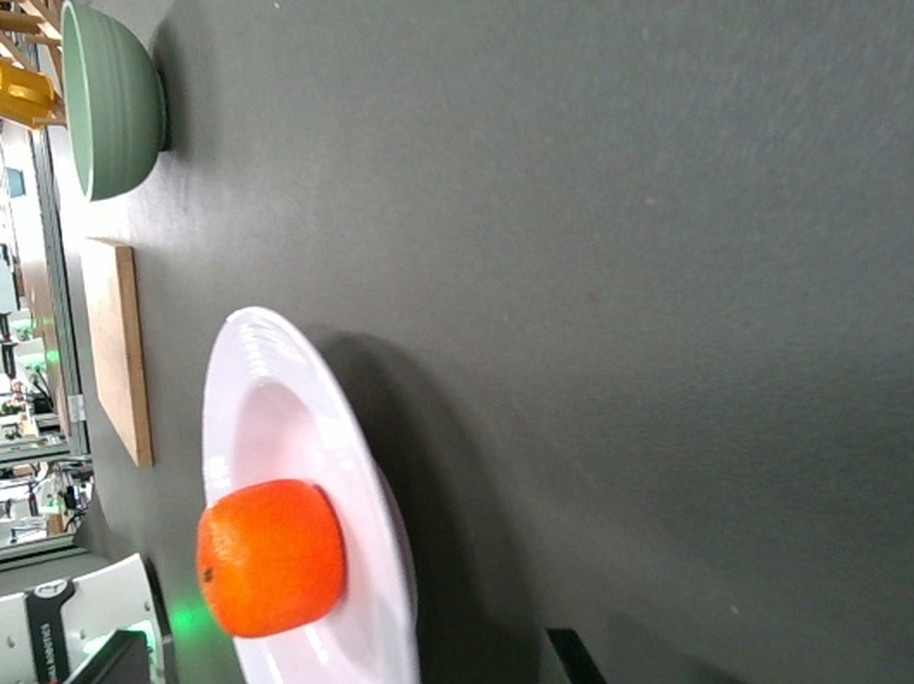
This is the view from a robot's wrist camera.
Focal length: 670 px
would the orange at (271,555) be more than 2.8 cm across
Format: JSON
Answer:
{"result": true}
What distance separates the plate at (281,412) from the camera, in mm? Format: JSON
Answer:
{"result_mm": 303}
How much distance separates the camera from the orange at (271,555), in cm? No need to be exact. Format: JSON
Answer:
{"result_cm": 27}
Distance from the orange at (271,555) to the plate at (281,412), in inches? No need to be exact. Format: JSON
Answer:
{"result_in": 3}
